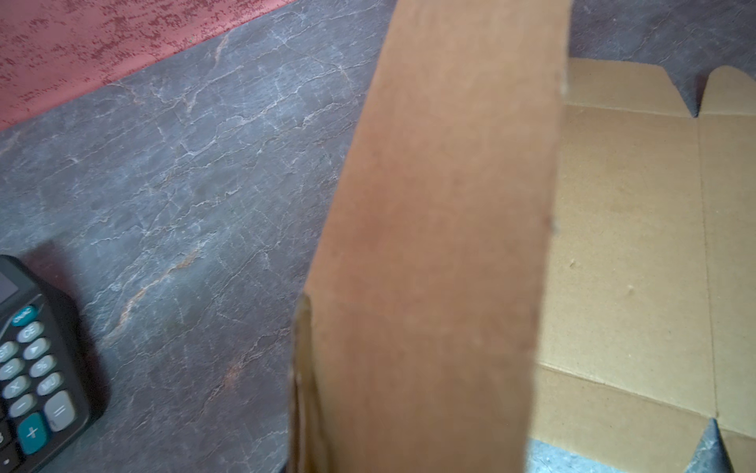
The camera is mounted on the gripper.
**So is the cardboard near 649,265 left of the fingers, or right of them? Tell me briefly.**
Right.

**tcp to the cardboard near 649,265 along the approach axis, how far
Answer in a sentence.**
I'd say 1.8 in.

**Where is the cardboard near 649,265 vertically relative to where my hand is pointing, in the wrist camera image? Answer in a sentence.**
Offset is 0.7 in up.

